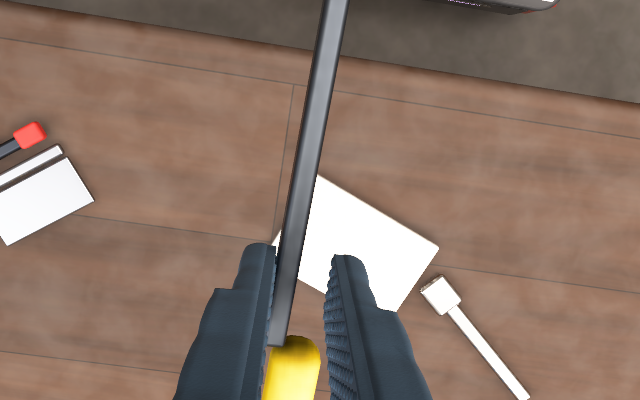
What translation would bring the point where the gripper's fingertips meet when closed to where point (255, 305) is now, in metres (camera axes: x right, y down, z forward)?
(-0.010, -0.001, -0.057)

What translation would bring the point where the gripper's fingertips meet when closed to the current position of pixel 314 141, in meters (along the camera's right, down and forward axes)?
(0.005, -0.048, -0.021)

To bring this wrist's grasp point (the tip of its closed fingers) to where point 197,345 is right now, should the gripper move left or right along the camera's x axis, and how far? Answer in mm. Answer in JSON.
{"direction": "left", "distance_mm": 20}

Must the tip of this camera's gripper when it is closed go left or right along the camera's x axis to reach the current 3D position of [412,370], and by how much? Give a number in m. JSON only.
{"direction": "right", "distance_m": 0.028}

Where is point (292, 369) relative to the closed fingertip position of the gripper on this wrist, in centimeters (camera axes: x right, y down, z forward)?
(-0.2, 2.9, -1.0)

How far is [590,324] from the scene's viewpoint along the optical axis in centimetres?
53.8

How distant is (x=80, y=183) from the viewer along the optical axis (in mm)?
488

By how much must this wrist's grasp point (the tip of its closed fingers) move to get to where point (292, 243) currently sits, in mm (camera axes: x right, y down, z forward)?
(-2, -14, -15)

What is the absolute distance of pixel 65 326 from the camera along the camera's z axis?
1.713ft

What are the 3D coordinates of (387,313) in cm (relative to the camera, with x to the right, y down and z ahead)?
(1.9, 3.2, 15.9)

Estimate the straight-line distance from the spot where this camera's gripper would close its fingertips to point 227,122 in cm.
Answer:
30.2

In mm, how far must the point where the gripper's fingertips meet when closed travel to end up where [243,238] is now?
308

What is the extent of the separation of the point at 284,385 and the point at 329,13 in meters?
0.124

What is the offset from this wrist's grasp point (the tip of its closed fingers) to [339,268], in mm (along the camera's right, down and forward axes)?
(14, -6, -17)

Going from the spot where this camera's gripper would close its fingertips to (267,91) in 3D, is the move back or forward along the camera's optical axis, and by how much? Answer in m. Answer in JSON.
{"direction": "forward", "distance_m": 0.273}

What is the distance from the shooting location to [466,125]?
49.1 cm

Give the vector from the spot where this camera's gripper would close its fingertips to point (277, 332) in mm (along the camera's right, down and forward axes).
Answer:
(-8, 17, -9)

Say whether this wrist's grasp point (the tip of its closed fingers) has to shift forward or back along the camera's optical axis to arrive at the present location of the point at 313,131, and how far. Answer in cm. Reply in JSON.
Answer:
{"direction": "back", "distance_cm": 2.2}
